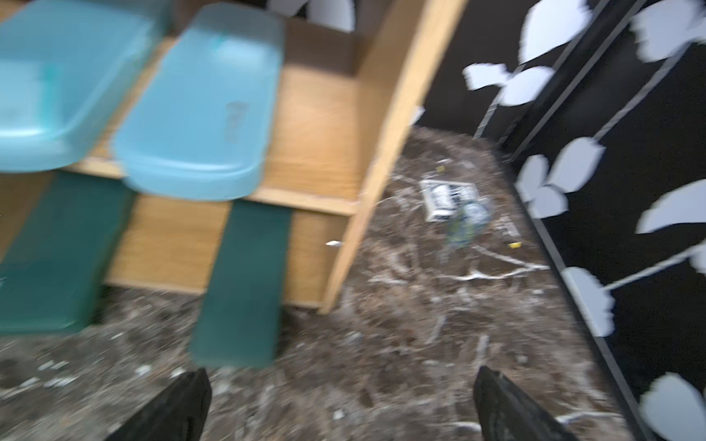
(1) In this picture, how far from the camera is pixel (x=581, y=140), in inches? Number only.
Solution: 19.6
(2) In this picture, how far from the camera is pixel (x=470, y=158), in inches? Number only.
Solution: 21.6
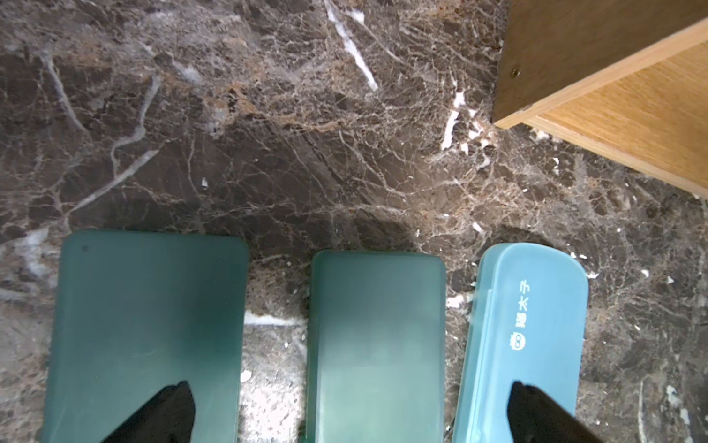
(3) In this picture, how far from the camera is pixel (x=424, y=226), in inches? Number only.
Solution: 7.6
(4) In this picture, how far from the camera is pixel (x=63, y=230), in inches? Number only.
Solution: 5.6
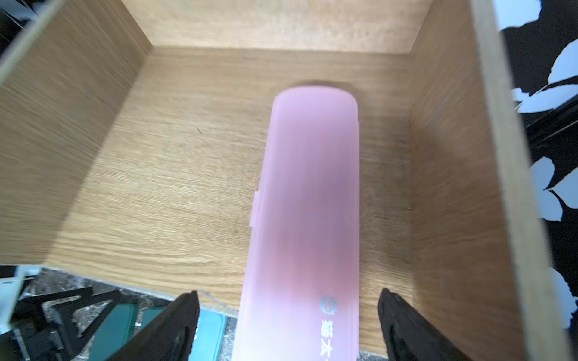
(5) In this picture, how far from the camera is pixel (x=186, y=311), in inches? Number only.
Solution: 3.3
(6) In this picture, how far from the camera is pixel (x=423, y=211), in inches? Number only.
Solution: 5.5
